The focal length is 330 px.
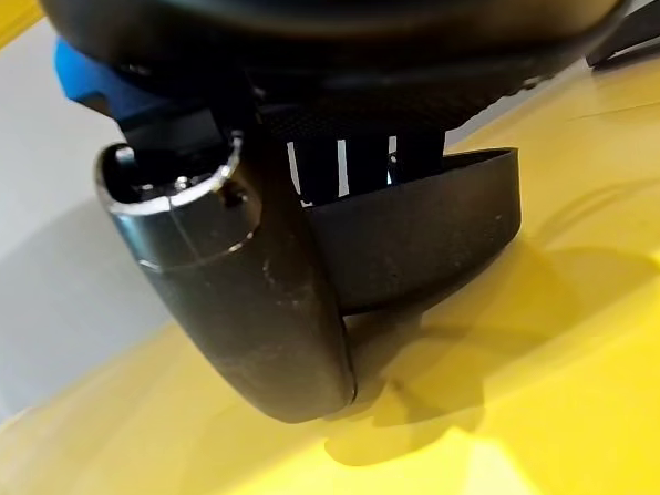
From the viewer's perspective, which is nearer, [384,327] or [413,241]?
[413,241]

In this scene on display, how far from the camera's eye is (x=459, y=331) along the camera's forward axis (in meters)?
0.097

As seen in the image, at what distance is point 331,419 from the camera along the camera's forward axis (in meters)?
0.093

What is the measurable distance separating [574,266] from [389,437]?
71 mm

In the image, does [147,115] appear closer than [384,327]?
Yes

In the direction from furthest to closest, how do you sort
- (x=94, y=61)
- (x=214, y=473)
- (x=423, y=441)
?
(x=214, y=473)
(x=423, y=441)
(x=94, y=61)

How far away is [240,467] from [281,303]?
6.8cm

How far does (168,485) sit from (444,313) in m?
0.112

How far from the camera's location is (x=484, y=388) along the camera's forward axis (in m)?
0.077

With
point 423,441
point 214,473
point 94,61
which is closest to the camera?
point 94,61

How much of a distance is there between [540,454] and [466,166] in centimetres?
6.8

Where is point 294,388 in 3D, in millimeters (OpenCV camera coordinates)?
(-8, 32, 75)

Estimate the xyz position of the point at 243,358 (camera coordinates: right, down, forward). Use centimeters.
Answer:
(-1.8, 2.3, 6.9)

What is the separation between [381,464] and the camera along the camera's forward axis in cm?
7.4

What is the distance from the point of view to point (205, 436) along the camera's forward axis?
0.419 ft

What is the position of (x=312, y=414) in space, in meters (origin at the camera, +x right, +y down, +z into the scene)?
(-0.005, 0.043, 0.085)

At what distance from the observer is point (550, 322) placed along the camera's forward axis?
0.271 feet

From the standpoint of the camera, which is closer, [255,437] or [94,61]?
[94,61]

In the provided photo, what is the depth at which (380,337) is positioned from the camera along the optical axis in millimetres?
117

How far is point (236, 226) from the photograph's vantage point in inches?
2.17

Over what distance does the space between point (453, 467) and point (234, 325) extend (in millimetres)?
52

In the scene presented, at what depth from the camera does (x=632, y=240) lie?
0.301ft
